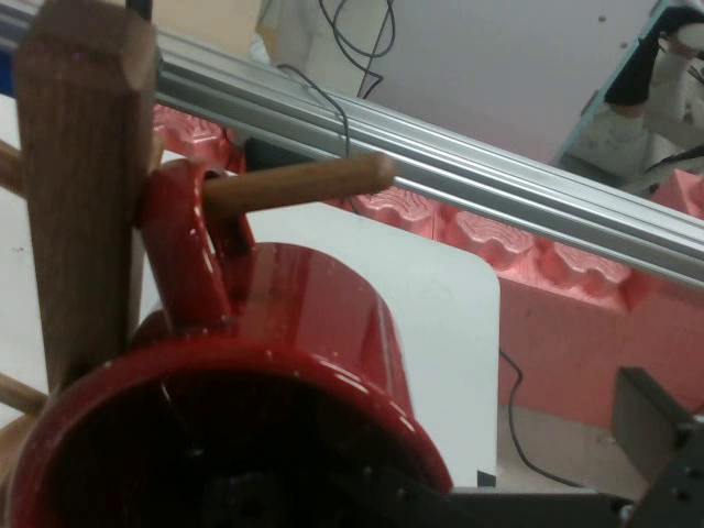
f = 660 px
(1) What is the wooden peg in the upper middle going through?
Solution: The red mug's handle
(2) nearer the camera? the surface at column 492, row 226 or the red mug at pixel column 276, row 364
Reply in plain English.
Solution: Should be the red mug at pixel column 276, row 364.
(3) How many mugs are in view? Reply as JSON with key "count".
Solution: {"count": 1}
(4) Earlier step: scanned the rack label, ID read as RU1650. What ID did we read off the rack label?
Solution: RU1650
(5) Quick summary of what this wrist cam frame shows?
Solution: A shiny red mug hangs by its handle on a peg of a wooden rack above a white surface, with a metal rail and pinkish-red bumpy material behind it.
